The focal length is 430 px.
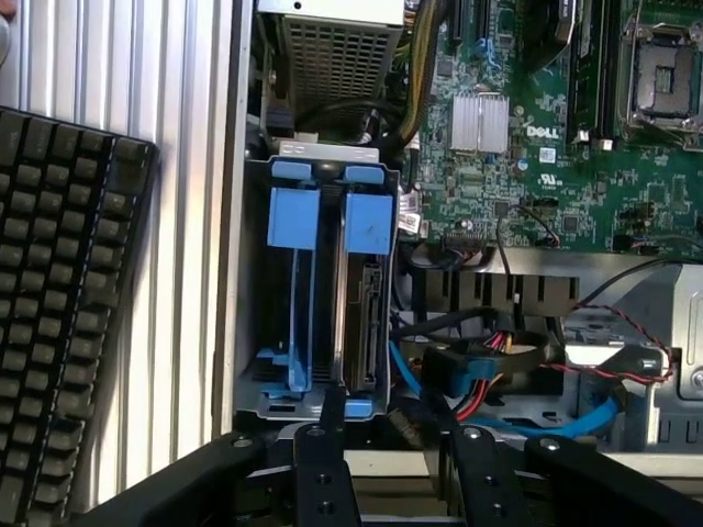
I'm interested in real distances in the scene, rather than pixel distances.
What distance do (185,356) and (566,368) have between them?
0.915ft

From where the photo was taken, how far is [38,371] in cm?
30.5

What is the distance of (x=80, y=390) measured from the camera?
312 mm

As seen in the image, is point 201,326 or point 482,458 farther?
point 201,326

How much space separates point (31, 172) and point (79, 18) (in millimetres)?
134

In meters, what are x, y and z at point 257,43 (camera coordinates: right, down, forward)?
(-0.042, -0.101, 0.193)

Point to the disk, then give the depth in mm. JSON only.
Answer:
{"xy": [369, 296], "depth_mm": 201}

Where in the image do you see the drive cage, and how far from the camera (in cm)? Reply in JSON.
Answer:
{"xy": [249, 331], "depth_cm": 23.0}

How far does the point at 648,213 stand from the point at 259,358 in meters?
0.32

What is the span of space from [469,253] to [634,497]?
268 mm

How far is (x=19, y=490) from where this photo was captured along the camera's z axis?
11.99 inches

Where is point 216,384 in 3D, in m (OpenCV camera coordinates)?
(-0.056, 0.048, 0.179)

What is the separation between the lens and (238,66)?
0.18 metres

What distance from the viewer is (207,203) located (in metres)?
0.35

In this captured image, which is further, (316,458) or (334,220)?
(334,220)

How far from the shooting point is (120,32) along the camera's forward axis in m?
0.34

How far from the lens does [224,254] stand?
7.00 inches

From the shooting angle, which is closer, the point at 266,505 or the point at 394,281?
the point at 266,505

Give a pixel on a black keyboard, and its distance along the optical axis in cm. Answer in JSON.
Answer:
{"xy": [66, 320], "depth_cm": 30.9}

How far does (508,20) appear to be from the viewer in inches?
13.40
